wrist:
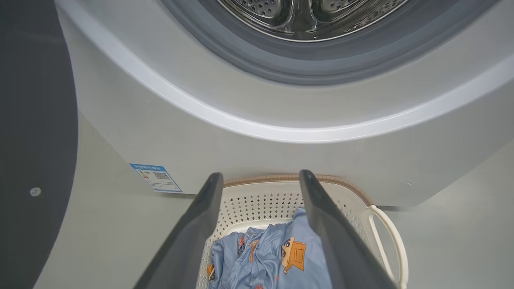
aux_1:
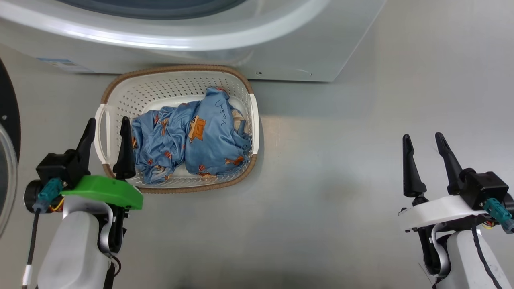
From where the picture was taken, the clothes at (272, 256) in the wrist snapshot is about 339 mm away.
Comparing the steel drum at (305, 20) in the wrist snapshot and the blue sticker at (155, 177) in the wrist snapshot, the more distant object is the blue sticker.
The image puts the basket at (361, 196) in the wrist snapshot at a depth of 327 mm.
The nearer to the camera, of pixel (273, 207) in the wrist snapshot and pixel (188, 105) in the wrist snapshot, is pixel (188, 105) in the wrist snapshot.
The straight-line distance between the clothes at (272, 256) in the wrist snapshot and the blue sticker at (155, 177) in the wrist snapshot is 276 mm.
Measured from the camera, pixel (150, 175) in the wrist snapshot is 399 mm away.
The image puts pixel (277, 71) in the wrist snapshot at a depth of 220 mm.
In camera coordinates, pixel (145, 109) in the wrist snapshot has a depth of 258 mm.
